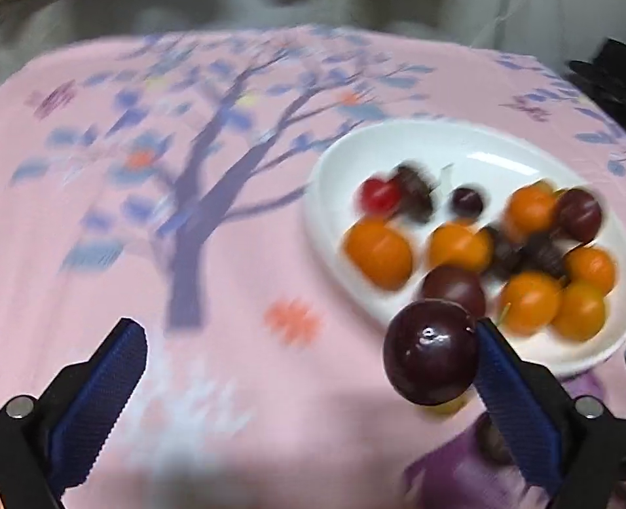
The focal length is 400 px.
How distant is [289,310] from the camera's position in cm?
22.8

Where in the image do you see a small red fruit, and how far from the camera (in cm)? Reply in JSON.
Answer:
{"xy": [380, 195], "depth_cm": 26.4}

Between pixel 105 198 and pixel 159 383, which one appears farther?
pixel 105 198

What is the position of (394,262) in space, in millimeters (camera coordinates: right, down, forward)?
(44, 5, 214)

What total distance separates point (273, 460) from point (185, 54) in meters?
0.50

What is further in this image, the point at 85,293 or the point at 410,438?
the point at 85,293

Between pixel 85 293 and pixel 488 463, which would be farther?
pixel 85 293

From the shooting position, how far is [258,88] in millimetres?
416

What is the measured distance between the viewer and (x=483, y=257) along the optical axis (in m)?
0.22

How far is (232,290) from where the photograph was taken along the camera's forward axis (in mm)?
233

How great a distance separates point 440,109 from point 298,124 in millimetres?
176

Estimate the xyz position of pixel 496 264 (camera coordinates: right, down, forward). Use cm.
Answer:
(11.4, 0.8, 23.4)

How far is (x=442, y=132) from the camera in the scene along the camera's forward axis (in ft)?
1.12

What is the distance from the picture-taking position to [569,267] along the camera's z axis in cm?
21.8

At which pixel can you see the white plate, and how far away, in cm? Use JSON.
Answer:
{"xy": [474, 149], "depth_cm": 33.9}

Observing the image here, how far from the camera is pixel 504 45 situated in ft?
3.36

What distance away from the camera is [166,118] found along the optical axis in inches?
14.18

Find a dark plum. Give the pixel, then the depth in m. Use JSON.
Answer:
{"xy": [431, 349], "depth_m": 0.097}

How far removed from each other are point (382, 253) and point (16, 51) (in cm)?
119.9

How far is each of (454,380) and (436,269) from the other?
11.2cm
